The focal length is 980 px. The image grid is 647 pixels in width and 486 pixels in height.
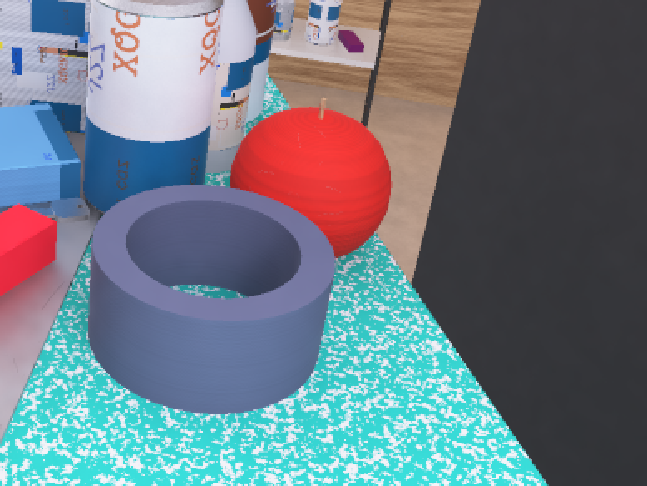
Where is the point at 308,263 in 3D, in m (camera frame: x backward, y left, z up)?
(-0.423, 0.007, -0.009)

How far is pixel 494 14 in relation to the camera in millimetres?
995

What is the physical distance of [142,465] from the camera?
37.5cm

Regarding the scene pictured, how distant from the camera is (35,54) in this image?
55.7 cm

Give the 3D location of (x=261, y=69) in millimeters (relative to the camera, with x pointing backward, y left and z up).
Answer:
(-623, 39, 111)

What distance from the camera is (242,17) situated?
1.758 feet

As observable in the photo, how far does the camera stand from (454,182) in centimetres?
109.0

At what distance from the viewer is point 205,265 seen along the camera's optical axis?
1.554 feet

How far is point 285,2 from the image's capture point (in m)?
2.379

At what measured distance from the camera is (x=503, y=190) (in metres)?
1.001

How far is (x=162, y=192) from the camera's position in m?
0.454

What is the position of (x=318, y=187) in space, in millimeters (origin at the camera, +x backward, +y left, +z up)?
(-465, 2, 26)
